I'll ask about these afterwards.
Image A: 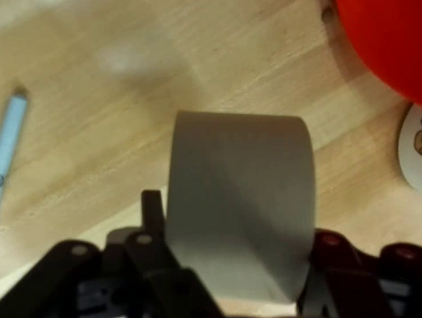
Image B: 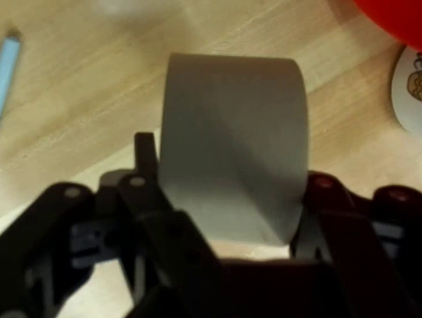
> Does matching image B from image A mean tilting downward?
yes
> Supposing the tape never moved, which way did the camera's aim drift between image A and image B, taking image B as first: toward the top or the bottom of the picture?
the top
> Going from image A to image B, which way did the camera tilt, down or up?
down
